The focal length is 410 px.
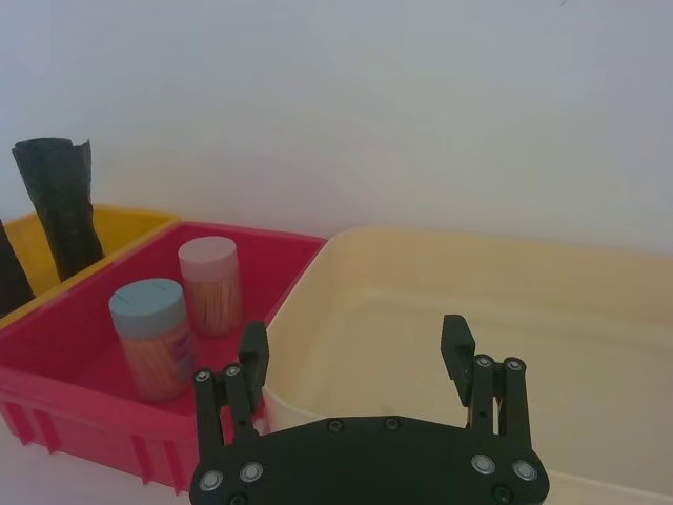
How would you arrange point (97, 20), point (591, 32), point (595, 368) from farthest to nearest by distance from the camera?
point (97, 20) > point (595, 368) > point (591, 32)

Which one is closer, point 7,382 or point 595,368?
point 7,382

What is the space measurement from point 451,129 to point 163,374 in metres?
0.303

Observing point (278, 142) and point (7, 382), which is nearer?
point (7, 382)

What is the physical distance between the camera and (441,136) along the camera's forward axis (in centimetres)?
36.0

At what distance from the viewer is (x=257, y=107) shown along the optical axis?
0.406 m

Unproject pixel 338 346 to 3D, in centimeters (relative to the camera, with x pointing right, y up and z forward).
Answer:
(0.0, -8.7, 37.9)

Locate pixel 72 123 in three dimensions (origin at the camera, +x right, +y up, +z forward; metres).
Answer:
(-0.321, 0.155, 0.493)

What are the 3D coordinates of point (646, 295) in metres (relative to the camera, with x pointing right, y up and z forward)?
(0.273, -0.038, 0.363)

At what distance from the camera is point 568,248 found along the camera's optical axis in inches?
14.47

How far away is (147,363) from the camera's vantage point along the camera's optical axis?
294 millimetres

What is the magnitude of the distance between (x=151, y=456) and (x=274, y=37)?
333mm

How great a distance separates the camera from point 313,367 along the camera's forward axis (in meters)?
0.351

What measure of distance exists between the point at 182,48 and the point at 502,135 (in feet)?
1.020

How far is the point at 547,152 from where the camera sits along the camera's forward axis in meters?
0.346

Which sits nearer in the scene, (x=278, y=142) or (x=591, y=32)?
(x=591, y=32)

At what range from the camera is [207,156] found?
45.5cm

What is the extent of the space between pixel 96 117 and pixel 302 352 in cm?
37.7

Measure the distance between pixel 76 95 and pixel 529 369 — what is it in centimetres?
55.3

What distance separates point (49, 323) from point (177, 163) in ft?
0.749

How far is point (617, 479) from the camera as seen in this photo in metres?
0.261

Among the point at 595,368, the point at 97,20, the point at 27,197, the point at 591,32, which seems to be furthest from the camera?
the point at 27,197

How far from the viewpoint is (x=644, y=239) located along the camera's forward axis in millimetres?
362
